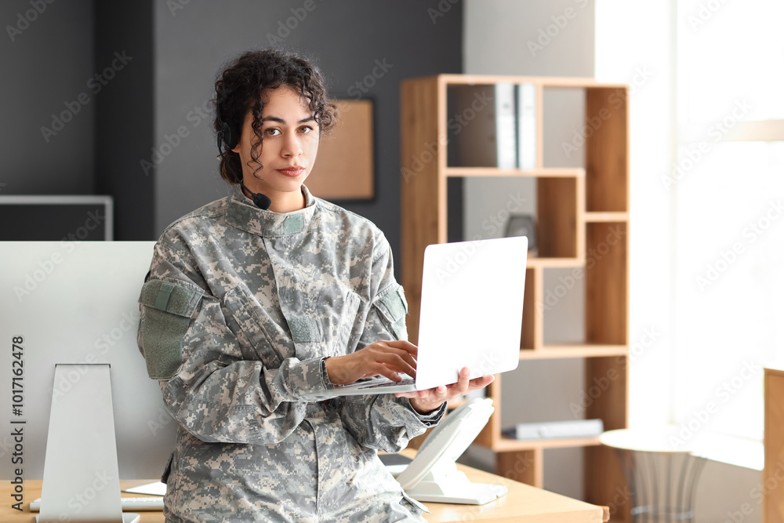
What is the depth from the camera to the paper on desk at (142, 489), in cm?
491.5
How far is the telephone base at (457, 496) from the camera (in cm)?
483.1
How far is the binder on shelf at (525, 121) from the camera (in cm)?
630.9
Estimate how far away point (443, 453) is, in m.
4.835
